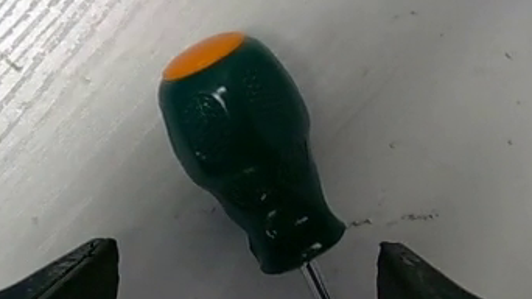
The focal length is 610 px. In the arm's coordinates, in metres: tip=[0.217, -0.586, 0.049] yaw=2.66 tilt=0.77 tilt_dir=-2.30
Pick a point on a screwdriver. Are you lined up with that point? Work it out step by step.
Screwdriver: pixel (235, 114)
Going straight down, the gripper lands at: (228, 232)
Gap right in the image ≈ -0.003 m
Gap up in the image ≈ 0.034 m
Image right, in the arm's axes = (cos(yaw), sin(yaw)) = (cos(2.66), sin(2.66)) = (-0.886, 0.463)
Image up, in the arm's axes = (-sin(yaw), cos(yaw)) = (-0.463, -0.886)
Move = gap right × image right + gap up × image up = -0.003 × (-0.886, 0.463) + 0.034 × (-0.463, -0.886) = (-0.013, -0.032) m
Goal = tip + move = (0.217, -0.586) + (-0.013, -0.032) = (0.204, -0.618) m
Length of the move = √((-0.013)² + (-0.032)²) = 0.035 m
Lined up (within 0.02 m)? 0.035 ≥ 0.02, so no
